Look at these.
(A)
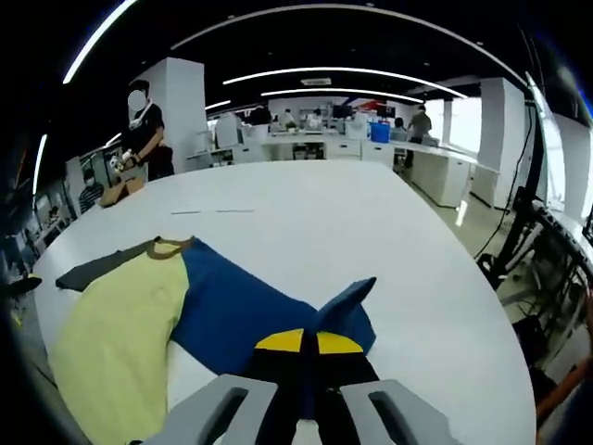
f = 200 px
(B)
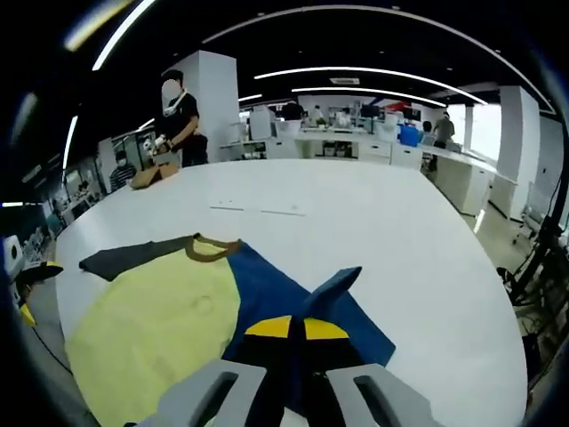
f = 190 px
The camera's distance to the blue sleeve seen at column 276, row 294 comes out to 0.249 metres.
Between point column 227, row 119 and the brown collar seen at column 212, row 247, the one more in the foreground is the brown collar seen at column 212, row 247.
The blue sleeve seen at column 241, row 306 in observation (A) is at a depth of 0.224 metres.
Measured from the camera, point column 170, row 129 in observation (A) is 2.005 metres away.
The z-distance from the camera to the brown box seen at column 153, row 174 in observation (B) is 0.968 metres.
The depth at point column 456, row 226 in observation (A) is 1.827 metres.
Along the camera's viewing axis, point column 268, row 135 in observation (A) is 2.398 metres out.
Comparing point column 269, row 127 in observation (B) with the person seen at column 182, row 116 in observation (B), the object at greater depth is point column 269, row 127 in observation (B).
